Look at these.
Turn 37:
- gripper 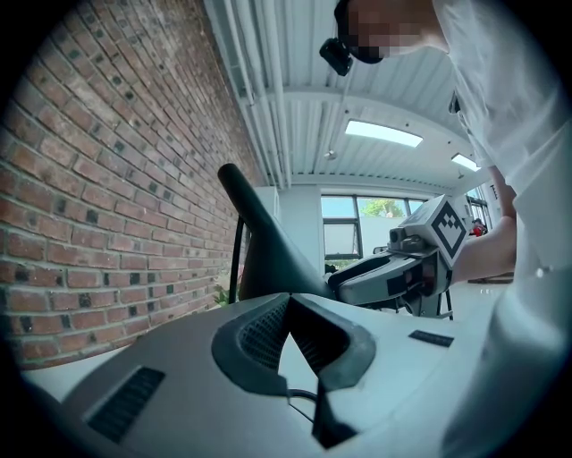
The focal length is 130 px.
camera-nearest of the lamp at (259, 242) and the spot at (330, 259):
the lamp at (259, 242)
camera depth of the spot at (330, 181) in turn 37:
2.95 metres
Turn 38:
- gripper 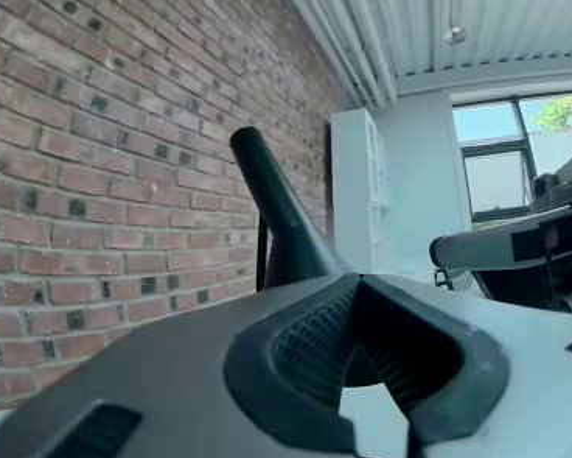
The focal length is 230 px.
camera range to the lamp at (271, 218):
0.25 metres
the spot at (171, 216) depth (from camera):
0.69 metres
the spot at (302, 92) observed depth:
1.30 metres
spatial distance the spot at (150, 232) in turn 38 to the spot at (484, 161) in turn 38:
3.22 metres
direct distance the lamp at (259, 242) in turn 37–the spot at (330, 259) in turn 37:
3.01 metres
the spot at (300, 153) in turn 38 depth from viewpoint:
1.30 metres
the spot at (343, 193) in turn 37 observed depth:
3.21 metres
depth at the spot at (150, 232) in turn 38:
0.63 metres
